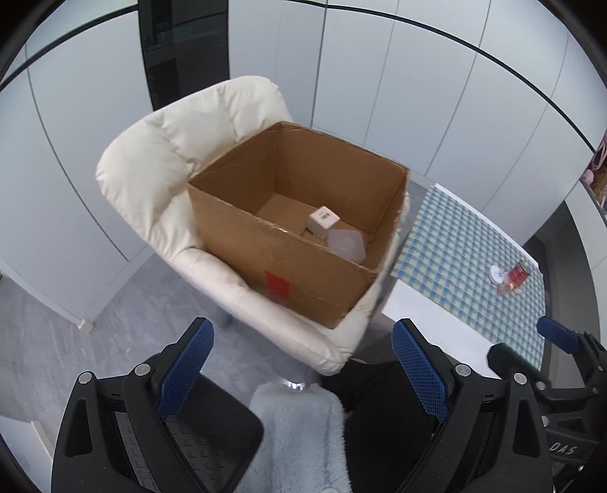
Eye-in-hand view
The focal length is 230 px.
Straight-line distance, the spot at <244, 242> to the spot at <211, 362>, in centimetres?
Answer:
62.7 cm
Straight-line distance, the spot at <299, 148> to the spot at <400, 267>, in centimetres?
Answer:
34.9 cm
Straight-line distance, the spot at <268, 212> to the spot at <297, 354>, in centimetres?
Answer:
37.3 cm
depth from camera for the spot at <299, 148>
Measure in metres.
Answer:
0.484 m
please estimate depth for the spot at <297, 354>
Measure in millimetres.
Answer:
316 mm
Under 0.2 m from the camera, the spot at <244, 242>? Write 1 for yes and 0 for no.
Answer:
0
